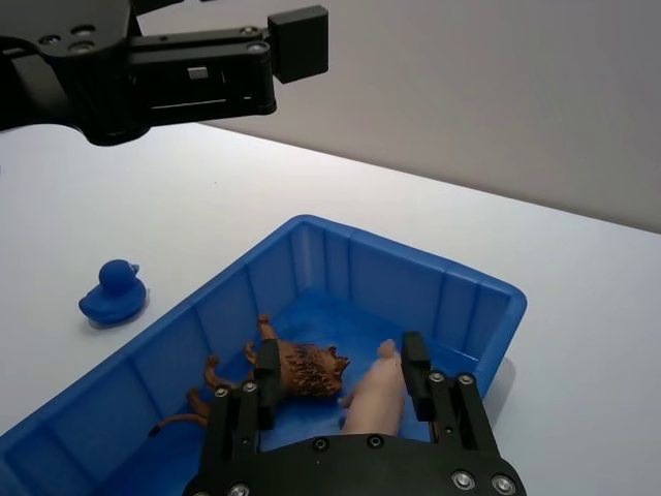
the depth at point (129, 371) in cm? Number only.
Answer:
23.3
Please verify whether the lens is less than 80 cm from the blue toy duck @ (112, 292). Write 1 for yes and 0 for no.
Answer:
1
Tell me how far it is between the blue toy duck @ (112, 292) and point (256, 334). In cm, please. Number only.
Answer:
12.9
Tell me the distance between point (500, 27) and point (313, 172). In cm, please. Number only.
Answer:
26.5
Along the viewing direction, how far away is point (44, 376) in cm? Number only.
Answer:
30.8
